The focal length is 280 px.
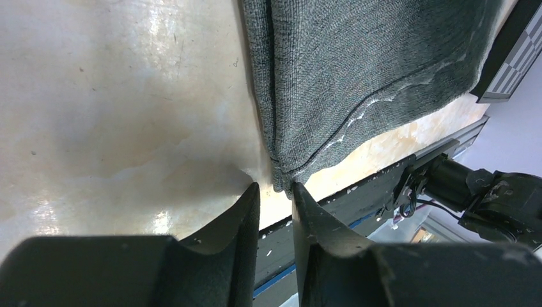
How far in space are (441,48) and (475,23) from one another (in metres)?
0.030

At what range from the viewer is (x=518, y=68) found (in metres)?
0.405

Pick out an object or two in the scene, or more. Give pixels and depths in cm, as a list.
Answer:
- napkin (357, 64): 14.8 cm

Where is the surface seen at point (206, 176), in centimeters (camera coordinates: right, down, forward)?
(-3.0, 1.0, 12.2)

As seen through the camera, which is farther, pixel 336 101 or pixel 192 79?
pixel 336 101

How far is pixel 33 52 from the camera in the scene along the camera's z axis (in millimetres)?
63

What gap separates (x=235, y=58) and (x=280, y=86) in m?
0.023

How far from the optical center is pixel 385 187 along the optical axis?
322 millimetres

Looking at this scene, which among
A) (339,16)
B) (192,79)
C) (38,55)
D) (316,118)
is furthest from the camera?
(316,118)

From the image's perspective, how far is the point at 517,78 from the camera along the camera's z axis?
46.9 cm

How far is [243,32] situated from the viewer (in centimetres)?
9.7

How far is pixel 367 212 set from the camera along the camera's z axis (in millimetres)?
318

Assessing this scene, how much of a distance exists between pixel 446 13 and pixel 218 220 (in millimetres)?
186

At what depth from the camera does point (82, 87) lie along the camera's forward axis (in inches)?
2.89

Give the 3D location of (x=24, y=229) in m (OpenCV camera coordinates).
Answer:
(-0.075, 0.023, 0.082)

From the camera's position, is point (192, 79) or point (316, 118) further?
point (316, 118)

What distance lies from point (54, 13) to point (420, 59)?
19.4cm

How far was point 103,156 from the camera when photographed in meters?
0.087
